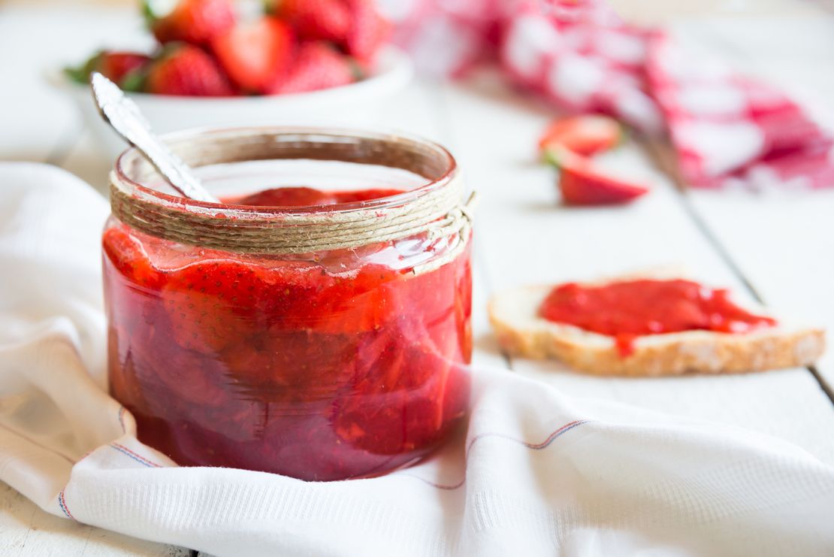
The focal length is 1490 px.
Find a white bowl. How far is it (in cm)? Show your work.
Position in the image: (253, 107)
Edges: (83, 119), (409, 82)
Size in the image = sqrt((409 - 83)**2 + (119 - 82)**2) = 328 px
Physical size ~ 13.8 cm
Depth = focal length * physical size / size in the image = 1490 * 13.8 / 328 = 62.7 cm
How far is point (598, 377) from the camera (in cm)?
46.9
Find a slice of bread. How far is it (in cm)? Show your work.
Position in the image: (651, 347)
Edges: (494, 327), (817, 357)
Size in the image = sqrt((817 - 494)**2 + (357 - 327)**2) = 324 px
Physical size ~ 10.2 cm
Depth = focal length * physical size / size in the image = 1490 * 10.2 / 324 = 46.9 cm
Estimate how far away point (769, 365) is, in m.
0.47
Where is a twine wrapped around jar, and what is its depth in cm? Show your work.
Position in the image: (303, 220)
Edges: (110, 195), (472, 198)
Size in the image = sqrt((472 - 110)**2 + (198 - 195)**2) = 362 px
Physical size ~ 9.1 cm
Depth = focal length * physical size / size in the image = 1490 * 9.1 / 362 = 37.5 cm
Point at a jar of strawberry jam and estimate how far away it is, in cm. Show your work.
Position in the image: (293, 301)
Edges: (105, 298), (470, 301)
Size in the image = sqrt((470 - 105)**2 + (301 - 298)**2) = 365 px
Physical size ~ 9.2 cm
Depth = focal length * physical size / size in the image = 1490 * 9.2 / 365 = 37.6 cm
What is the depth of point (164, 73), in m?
0.63
